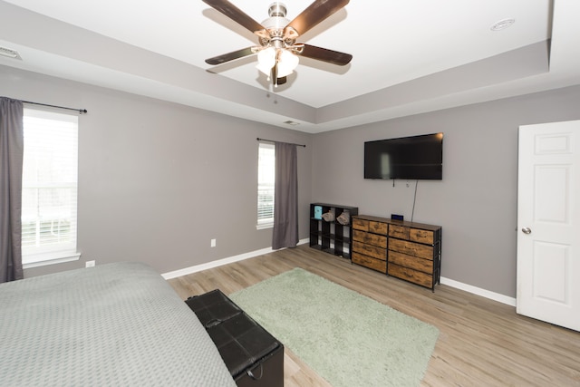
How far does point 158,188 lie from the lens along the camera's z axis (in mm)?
3080

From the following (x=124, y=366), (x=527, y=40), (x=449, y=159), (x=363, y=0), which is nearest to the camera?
(x=124, y=366)

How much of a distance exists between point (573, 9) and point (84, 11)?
3458 mm

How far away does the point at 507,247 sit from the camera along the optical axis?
8.96ft

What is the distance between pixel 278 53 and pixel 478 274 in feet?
11.4

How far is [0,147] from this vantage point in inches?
83.3

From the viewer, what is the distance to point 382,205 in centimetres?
387

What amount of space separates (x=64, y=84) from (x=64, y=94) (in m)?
0.11

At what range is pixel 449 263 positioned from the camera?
124 inches

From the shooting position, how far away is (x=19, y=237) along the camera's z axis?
223cm

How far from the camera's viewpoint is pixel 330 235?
14.8 feet

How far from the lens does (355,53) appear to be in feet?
7.82

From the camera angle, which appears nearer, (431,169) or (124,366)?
(124,366)

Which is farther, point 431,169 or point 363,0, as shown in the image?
point 431,169

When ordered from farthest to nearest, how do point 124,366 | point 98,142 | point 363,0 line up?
1. point 98,142
2. point 363,0
3. point 124,366

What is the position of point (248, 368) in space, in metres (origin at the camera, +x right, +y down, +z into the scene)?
(-0.21, 0.91, 1.17)

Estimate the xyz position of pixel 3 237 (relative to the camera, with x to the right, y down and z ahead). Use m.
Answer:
(-2.73, 0.42, 2.15)

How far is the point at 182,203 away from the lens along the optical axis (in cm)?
330

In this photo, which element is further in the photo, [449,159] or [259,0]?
[449,159]

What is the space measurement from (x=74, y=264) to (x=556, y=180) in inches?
206

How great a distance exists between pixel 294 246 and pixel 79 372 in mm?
3988

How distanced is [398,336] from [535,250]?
180cm

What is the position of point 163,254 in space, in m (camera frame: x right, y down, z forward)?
(-1.76, 0.85, 3.15)
